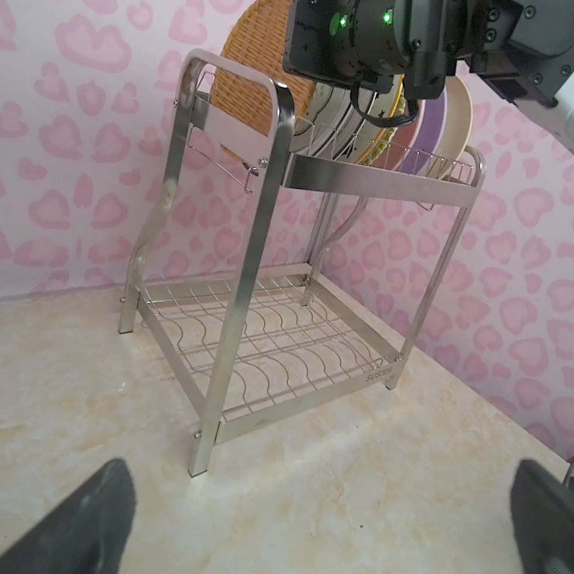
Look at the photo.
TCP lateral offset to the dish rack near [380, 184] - right 6.7 cm
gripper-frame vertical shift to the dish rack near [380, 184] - down 4.3 cm
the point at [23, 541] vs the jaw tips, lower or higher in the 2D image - lower
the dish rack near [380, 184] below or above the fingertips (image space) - above
